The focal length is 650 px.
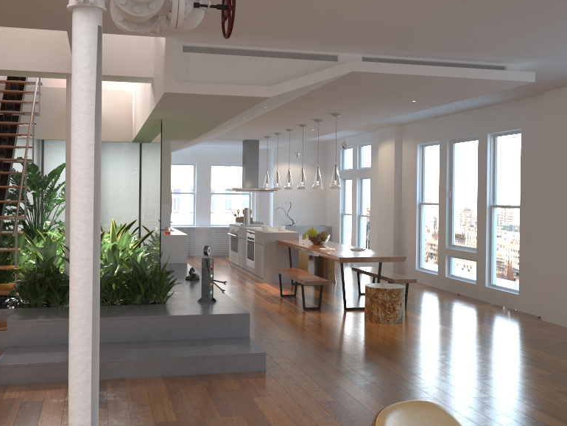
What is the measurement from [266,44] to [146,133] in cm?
376

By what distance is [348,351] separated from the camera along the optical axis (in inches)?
242

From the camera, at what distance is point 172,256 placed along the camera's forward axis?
33.0ft

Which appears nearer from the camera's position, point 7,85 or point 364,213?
point 7,85

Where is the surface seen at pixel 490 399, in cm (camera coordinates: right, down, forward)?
(148, 134, 479)

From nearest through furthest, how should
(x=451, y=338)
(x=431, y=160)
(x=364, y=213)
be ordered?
(x=451, y=338) → (x=431, y=160) → (x=364, y=213)

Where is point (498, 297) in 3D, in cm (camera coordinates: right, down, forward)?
(290, 113, 896)

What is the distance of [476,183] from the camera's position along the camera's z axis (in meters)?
9.60

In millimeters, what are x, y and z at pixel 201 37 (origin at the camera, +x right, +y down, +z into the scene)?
(-660, -1407, 5199)

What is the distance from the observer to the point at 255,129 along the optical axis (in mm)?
10753

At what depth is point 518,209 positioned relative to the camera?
8.68m

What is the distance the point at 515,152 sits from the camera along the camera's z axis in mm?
8786

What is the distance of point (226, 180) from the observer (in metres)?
15.6

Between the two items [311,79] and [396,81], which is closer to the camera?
[311,79]

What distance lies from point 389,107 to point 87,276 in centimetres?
622

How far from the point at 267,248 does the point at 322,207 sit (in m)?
5.01

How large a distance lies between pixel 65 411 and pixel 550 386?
3.60 meters

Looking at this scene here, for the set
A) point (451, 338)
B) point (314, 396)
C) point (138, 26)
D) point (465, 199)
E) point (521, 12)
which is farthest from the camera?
point (465, 199)

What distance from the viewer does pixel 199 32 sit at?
16.5 feet

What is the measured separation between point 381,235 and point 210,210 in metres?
4.79

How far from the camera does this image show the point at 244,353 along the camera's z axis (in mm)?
5362

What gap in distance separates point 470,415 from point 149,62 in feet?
13.8

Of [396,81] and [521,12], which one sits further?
[396,81]
